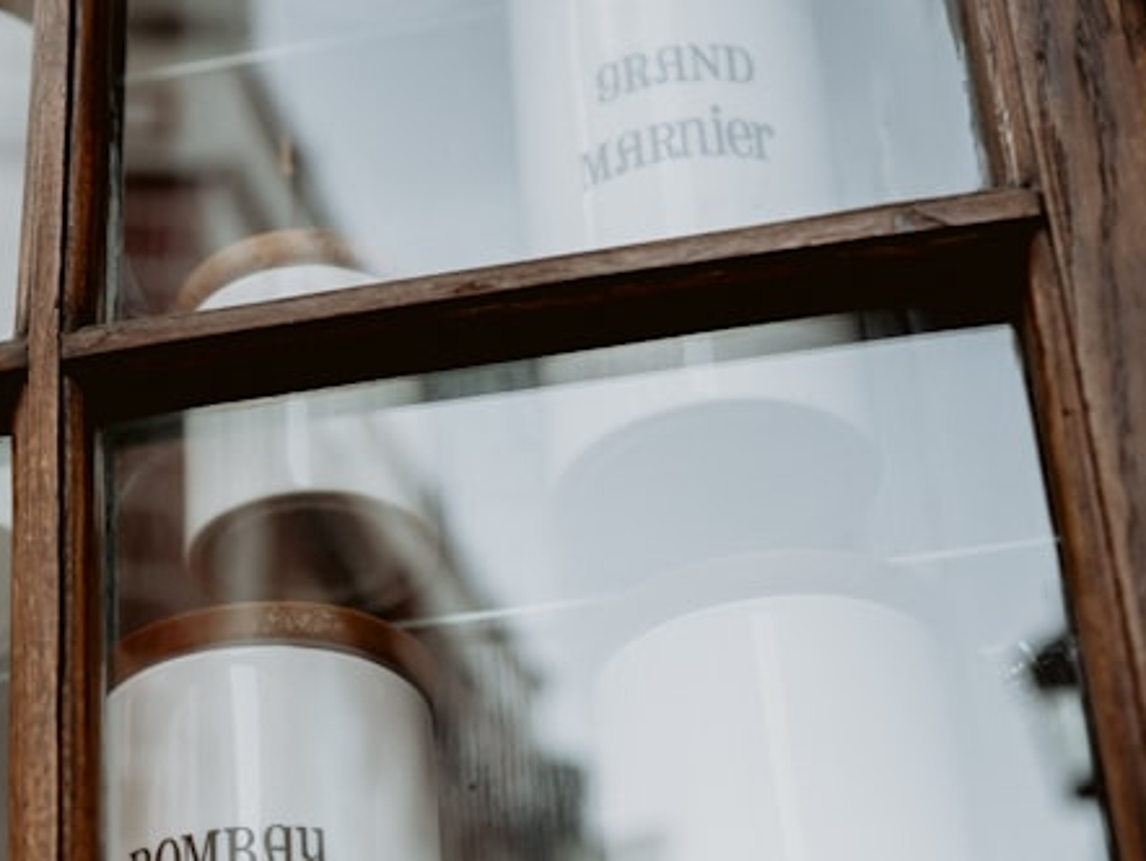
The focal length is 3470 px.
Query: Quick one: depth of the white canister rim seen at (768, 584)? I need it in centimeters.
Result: 104.4 centimeters
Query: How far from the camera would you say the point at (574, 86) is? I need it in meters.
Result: 1.135 meters
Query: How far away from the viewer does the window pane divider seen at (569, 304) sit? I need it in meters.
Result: 1.040 meters
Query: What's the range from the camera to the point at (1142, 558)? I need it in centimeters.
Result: 94.2 centimeters
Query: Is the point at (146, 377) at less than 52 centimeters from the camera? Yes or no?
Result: no
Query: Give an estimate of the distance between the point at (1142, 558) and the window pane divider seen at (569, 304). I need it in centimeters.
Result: 19.3 centimeters
